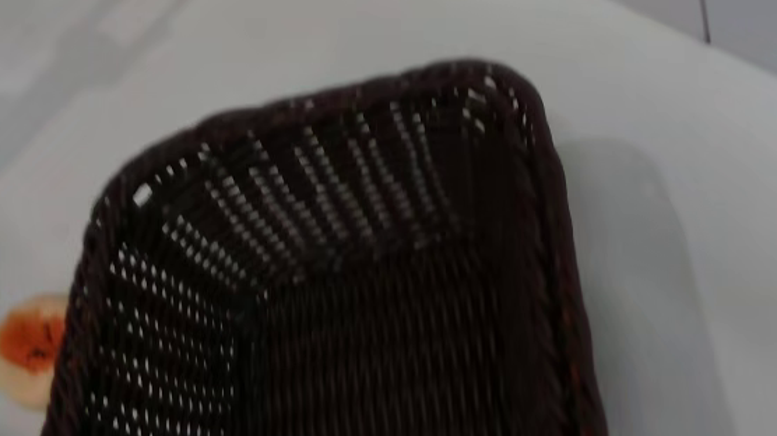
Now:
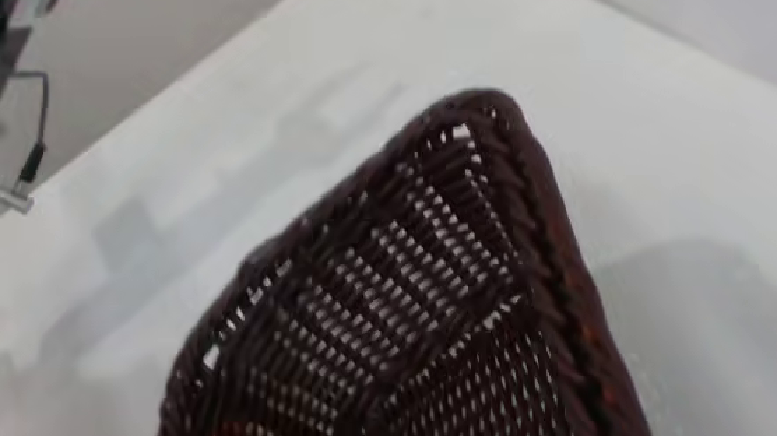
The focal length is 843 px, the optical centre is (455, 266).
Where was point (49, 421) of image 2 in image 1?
out of view
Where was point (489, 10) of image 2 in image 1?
out of view
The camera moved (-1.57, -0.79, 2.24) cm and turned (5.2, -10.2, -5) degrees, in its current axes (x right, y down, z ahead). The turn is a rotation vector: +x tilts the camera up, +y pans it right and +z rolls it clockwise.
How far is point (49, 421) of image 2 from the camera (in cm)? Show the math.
Match in image 1: out of view, so can't triangulate
Depth by eye ≈ 58.2 cm
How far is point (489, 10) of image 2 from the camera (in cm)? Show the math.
Match in image 1: out of view, so can't triangulate
Depth by eye ≈ 64.4 cm
